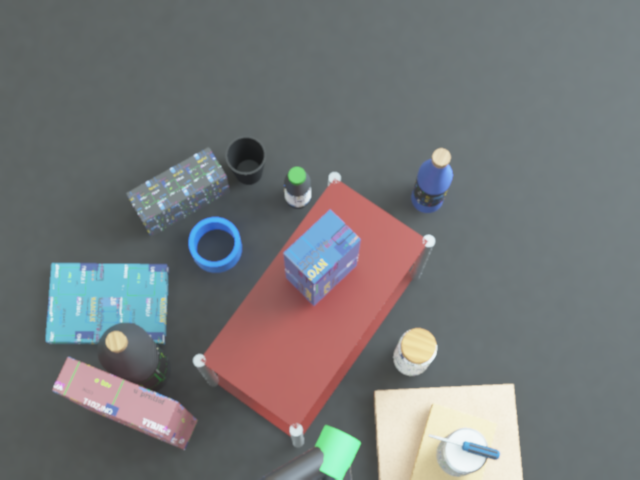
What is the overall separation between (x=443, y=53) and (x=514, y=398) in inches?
27.11

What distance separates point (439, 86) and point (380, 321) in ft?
1.584

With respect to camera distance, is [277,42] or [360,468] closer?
[360,468]

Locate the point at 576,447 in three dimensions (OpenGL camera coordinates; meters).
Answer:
(0.457, -0.370, -1.887)

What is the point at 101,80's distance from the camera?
2065 millimetres

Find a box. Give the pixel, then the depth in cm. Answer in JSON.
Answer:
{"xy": [322, 257], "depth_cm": 155.1}

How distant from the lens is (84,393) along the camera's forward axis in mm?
1620

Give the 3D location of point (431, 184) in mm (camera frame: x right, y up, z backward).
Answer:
(195, 97, -1854)

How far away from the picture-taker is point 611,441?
1890 mm

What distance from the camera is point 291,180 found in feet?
6.158

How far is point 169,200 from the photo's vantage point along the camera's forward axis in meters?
1.899

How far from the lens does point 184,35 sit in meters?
2.091

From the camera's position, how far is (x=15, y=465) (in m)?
1.872

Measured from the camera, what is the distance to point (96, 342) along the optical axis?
1916 mm

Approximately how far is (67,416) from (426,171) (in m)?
0.774

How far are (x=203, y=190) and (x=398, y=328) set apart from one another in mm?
436

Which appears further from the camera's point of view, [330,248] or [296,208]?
[296,208]

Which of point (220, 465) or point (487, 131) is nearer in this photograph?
point (220, 465)
